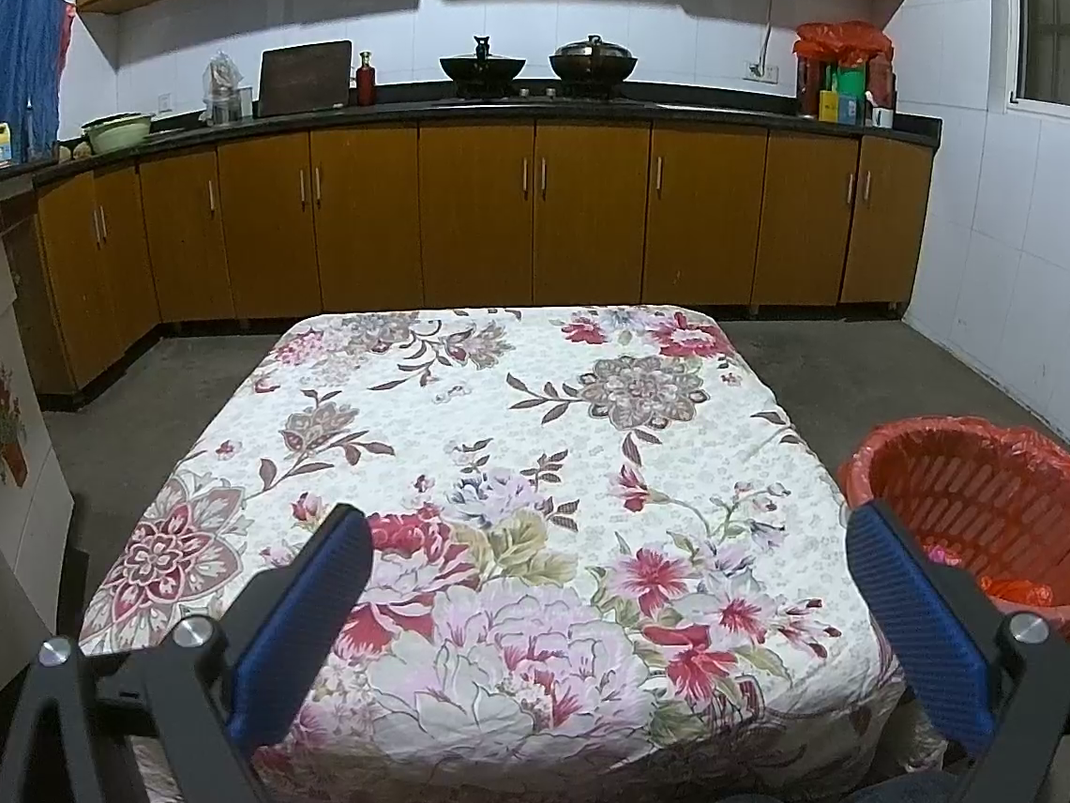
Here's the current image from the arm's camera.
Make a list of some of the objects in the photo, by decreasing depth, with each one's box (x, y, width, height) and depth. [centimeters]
- wooden cabinet: [841, 137, 92, 168], 199.3 cm
- wooden cabinet: [751, 132, 108, 174], 194.2 cm
- wooden cabinet: [642, 127, 124, 178], 191.5 cm
- wooden cabinet: [533, 123, 117, 182], 186.9 cm
- wooden cabinet: [419, 124, 115, 184], 177.8 cm
- wooden cabinet: [310, 127, 114, 185], 171.7 cm
- wooden cabinet: [218, 132, 103, 187], 165.7 cm
- wooden cabinet: [139, 149, 95, 174], 158.0 cm

